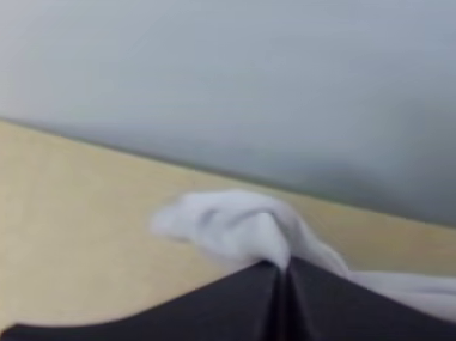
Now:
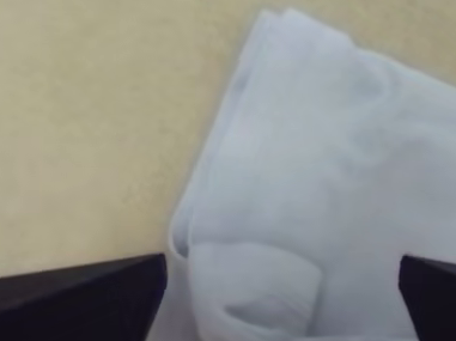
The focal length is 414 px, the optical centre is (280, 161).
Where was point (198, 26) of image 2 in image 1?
out of view
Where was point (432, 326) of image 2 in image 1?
on the gripper
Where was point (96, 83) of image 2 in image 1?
out of view
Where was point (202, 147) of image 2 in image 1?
out of view
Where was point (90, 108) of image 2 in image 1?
out of view
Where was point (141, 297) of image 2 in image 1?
on the gripper
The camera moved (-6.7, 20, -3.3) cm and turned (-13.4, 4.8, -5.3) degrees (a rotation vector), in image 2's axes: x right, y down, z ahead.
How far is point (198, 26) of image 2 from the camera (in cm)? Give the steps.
Match in image 1: out of view, so can't triangulate
Estimated depth ≈ 17.8 cm
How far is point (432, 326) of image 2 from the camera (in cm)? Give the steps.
Match in image 1: it moves with the camera, so can't triangulate
Estimated depth ≈ 8.8 cm
